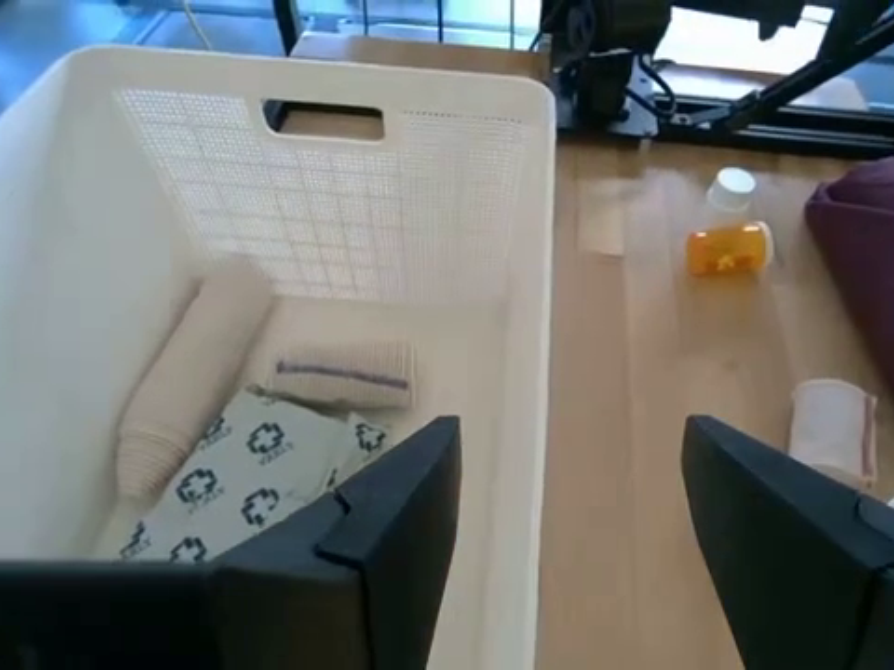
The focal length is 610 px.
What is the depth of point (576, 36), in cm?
65.7
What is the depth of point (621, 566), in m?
0.418
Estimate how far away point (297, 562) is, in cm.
5.9
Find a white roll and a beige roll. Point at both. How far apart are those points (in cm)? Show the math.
White roll: at (829, 443), depth ≈ 43.8 cm
Beige roll: at (181, 397), depth ≈ 42.8 cm
Difference across the image ≈ 47.0 cm
Depth difference = 43.8 - 42.8 = 1.0 cm
Total distance = sqrt(difference across the image^2 + depth difference^2) = sqrt(47.0^2 + 1.0^2) = 47.0 cm
